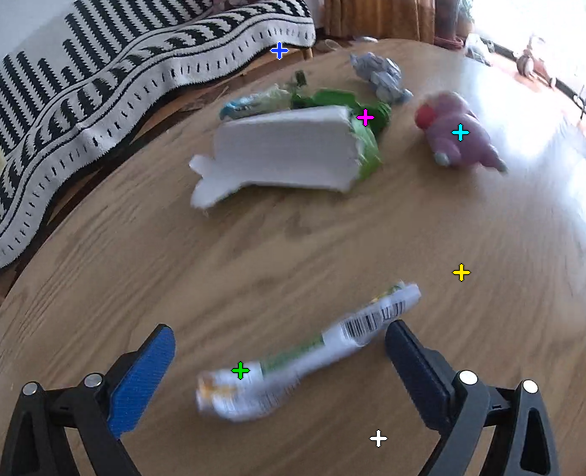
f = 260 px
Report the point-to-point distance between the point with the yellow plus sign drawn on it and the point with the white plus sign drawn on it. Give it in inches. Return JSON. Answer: {"result_in": 3.9}
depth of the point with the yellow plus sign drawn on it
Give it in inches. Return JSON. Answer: {"result_in": 4.9}
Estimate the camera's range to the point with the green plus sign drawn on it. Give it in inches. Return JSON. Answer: {"result_in": 4.2}
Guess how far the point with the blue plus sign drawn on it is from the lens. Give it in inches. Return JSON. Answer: {"result_in": 31.1}
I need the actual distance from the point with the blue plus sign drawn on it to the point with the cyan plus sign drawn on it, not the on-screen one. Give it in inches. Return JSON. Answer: {"result_in": 36.2}
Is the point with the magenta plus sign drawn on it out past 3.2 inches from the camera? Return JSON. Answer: {"result": true}
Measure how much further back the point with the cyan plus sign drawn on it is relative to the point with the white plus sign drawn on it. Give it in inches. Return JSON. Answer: {"result_in": 2.1}
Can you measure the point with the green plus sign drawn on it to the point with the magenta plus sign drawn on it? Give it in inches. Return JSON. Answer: {"result_in": 6.9}
